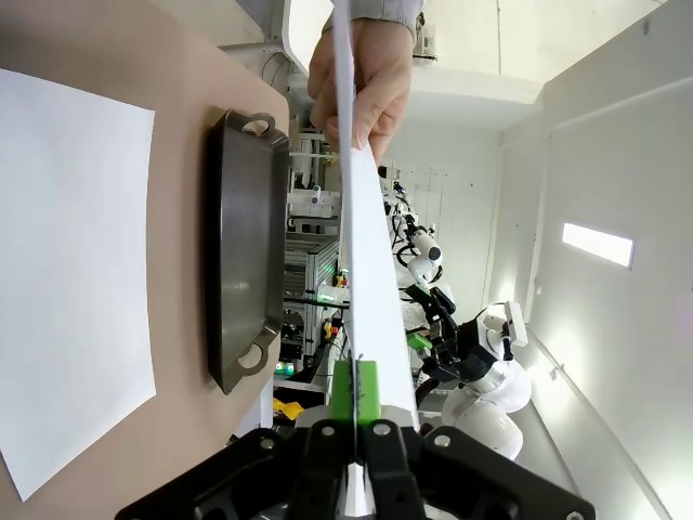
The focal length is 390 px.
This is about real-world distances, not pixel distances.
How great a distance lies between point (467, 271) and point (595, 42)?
3300 mm

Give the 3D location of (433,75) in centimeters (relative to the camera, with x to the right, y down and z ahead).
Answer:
(99.2, -209.4, 396.0)

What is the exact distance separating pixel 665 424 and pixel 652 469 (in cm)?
27.8

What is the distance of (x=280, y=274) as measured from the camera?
29.73 inches

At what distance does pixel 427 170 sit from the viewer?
4802 millimetres

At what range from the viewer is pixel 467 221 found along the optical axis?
4.844m

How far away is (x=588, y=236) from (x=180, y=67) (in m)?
3.027

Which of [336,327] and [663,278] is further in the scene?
[336,327]

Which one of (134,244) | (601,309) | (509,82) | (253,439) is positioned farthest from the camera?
(509,82)

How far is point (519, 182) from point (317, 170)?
2.366 metres

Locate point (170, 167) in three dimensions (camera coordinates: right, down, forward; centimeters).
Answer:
(-18.5, -10.1, 38.0)

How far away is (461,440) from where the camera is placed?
0.311 ft

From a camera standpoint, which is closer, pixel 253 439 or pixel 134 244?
pixel 253 439

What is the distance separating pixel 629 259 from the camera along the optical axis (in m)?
2.043

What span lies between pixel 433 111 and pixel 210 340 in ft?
14.927

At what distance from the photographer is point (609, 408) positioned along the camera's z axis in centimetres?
205.2

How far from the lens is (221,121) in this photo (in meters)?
0.436

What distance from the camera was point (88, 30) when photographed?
0.215m

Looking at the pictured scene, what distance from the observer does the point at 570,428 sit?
8.157ft

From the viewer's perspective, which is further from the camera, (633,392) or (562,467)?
(562,467)

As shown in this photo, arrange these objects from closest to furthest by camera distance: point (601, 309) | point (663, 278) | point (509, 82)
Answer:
point (663, 278), point (601, 309), point (509, 82)

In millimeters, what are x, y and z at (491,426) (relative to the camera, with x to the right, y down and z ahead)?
(244, 273, 583)

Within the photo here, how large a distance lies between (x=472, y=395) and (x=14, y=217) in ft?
2.236
